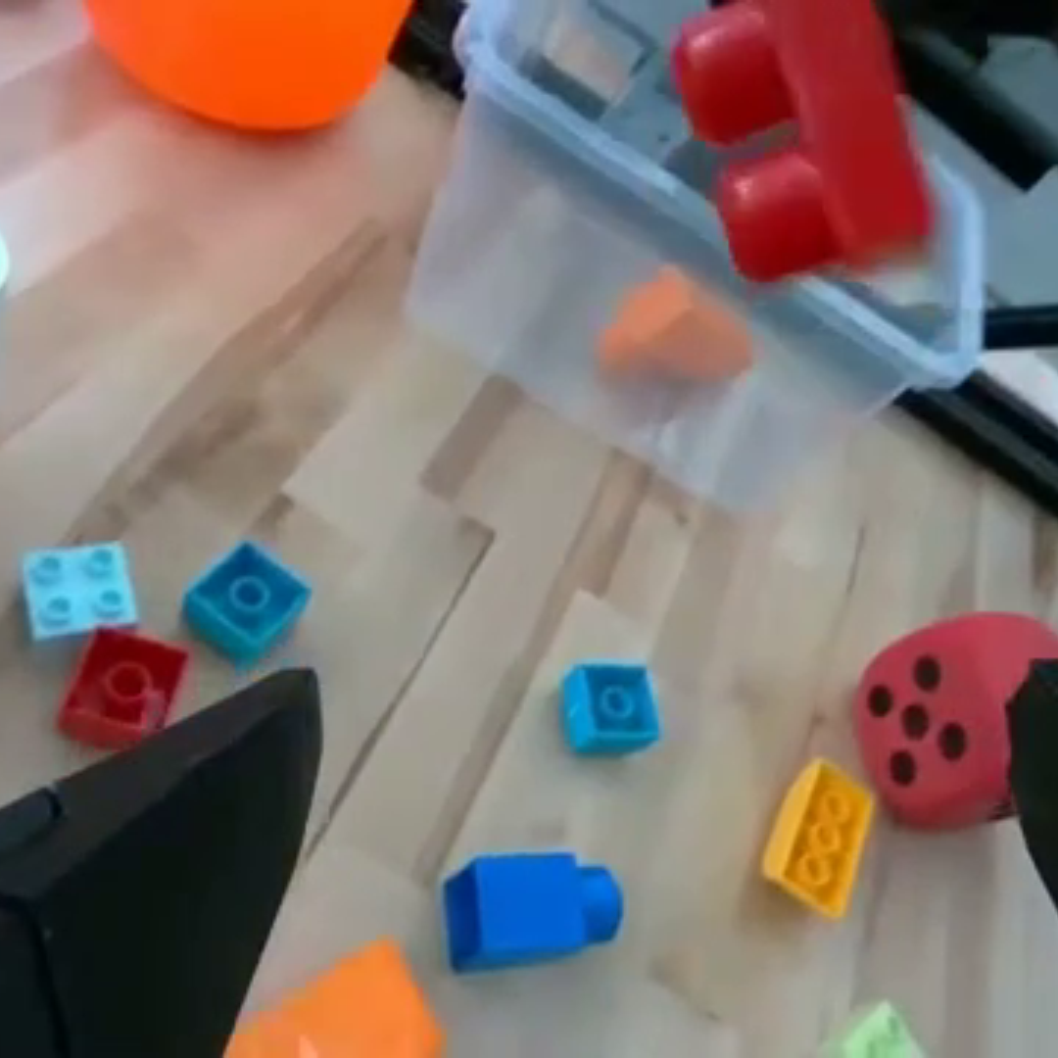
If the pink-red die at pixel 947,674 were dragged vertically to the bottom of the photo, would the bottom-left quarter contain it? No.
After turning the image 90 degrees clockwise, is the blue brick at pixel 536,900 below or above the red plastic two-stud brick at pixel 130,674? Below.
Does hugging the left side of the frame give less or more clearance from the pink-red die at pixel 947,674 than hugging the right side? More.
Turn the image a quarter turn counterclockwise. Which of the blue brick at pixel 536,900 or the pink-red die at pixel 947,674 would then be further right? The blue brick.
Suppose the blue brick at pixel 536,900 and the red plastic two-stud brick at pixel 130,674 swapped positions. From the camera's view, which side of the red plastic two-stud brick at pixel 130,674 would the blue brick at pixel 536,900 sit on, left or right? Left.
